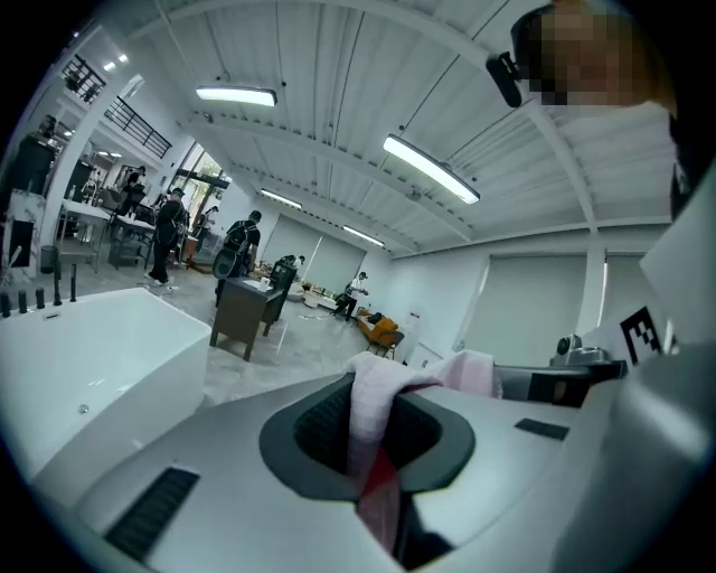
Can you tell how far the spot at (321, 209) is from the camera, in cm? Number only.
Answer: 424
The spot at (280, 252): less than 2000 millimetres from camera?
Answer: No.
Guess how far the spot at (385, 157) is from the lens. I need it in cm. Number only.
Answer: 192
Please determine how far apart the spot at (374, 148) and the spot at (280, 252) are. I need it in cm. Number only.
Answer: 375
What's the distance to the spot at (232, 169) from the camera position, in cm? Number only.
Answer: 304
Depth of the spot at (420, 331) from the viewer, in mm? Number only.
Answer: 3376
